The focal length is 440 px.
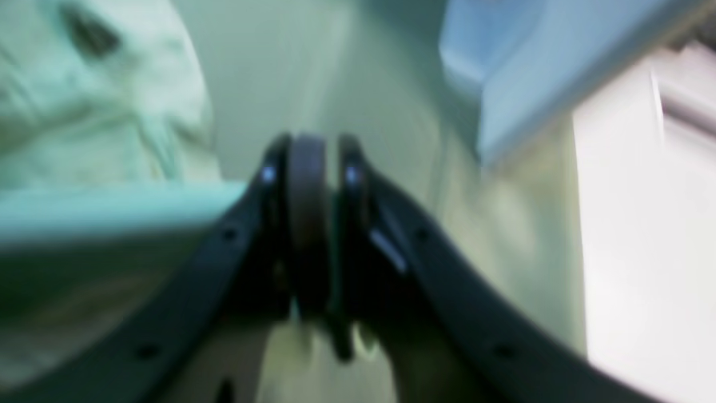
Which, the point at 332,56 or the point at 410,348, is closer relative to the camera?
the point at 410,348

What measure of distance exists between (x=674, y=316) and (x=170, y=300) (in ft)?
1.805

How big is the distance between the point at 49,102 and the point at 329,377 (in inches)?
10.70

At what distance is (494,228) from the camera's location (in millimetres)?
405

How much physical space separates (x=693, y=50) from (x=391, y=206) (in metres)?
0.872

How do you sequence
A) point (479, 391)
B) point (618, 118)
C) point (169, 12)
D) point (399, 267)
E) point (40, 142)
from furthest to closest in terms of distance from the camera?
point (618, 118) → point (169, 12) → point (40, 142) → point (399, 267) → point (479, 391)

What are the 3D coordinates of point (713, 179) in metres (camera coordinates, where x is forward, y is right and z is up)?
(0.607, 0.468, 0.029)

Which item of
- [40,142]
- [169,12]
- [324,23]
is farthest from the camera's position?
[324,23]

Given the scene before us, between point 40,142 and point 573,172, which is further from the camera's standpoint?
point 573,172

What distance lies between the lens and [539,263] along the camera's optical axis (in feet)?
1.323

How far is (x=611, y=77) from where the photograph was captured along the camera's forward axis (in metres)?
0.328

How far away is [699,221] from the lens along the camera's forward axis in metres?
0.557

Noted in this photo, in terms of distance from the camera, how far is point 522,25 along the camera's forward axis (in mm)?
447

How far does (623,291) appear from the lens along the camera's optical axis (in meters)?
0.456

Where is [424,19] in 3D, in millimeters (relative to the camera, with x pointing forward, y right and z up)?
(485, 72, 200)

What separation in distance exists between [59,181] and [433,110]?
1.060 ft

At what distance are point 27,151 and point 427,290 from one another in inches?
12.10

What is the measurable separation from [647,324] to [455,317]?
48.4 cm

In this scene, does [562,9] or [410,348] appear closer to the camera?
[410,348]

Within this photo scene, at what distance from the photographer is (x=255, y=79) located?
1.221 feet

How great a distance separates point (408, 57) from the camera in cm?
45.3

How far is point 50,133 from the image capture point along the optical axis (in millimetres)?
281

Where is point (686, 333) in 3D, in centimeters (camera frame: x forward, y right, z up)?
(46.9, 33.5, -13.6)
